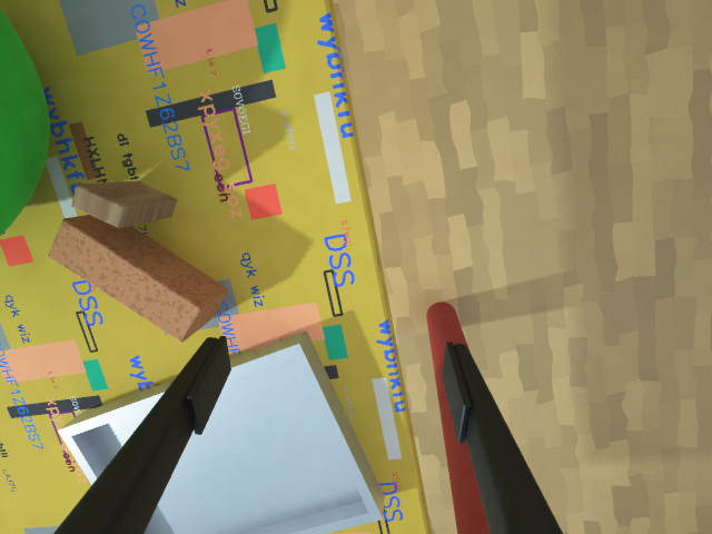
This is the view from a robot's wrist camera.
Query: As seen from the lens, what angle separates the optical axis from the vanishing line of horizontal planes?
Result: Roughly 75°.
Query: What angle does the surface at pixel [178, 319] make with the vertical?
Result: Roughly 90°.
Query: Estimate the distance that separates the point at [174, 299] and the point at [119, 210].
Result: Roughly 5.7 cm.
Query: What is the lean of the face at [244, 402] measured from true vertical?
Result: Roughly 90°.
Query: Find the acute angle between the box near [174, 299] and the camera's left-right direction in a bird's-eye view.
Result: Roughly 33°.
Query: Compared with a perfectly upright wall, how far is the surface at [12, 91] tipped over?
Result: Roughly 17°.
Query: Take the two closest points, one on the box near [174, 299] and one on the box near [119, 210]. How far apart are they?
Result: Roughly 1.7 cm.
